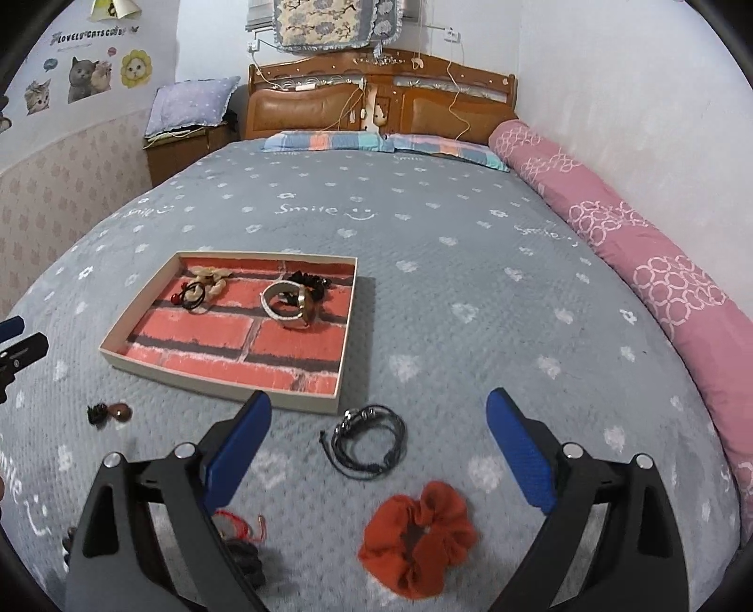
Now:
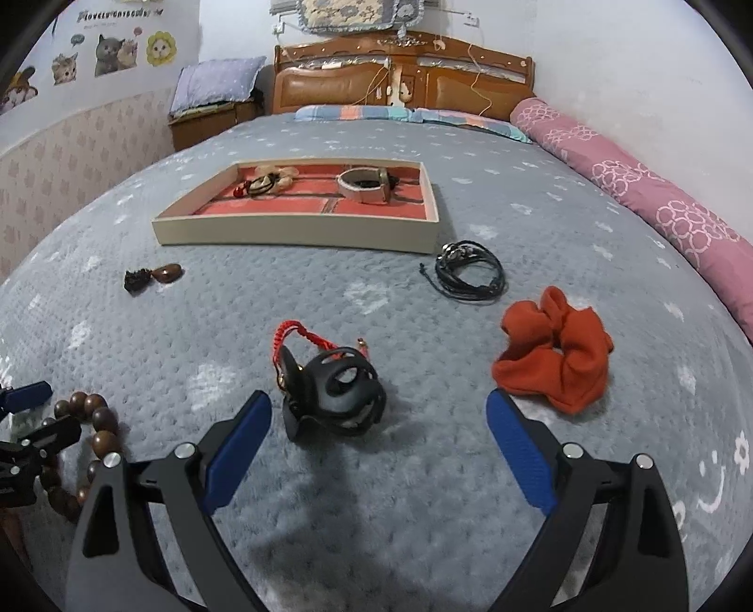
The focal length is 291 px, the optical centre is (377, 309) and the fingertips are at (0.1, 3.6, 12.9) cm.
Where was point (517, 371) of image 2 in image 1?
[373, 562]
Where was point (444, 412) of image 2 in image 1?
[315, 578]
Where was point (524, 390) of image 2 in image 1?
[377, 574]
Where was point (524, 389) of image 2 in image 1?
[377, 575]
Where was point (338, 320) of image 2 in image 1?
[245, 493]
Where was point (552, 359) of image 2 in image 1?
[397, 567]
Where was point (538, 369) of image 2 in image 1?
[388, 566]
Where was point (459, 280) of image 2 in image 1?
[352, 455]
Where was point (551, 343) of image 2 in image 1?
[406, 548]
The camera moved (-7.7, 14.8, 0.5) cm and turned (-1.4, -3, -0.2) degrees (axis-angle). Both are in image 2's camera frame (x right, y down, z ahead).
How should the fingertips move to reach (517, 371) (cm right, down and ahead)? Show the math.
Match in image 1: (373, 562)
Lens distortion: too large to triangulate
Depth by eye ≈ 15.3 cm
Right of the camera ≈ 8.2 cm
Down from the camera ≈ 3.6 cm
From the fingertips = (right, down, depth) - fingertips = (8.2, 3.6, 15.3) - (0.1, 3.6, 12.9) = (8.1, 0.0, 2.4) cm
Is that point where the fingertips would close? no
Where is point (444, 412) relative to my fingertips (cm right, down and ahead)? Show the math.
Match in image 1: (315, 578)
Lens distortion: too large to triangulate
Depth by eye ≈ 15.0 cm
Right of the camera ≈ 3.7 cm
Down from the camera ≈ 5.7 cm
From the fingertips = (right, down, depth) - fingertips = (3.7, 5.7, 15.0) - (0.1, 3.6, 12.9) = (3.6, 2.1, 2.1) cm
Is that point where the fingertips would close? no
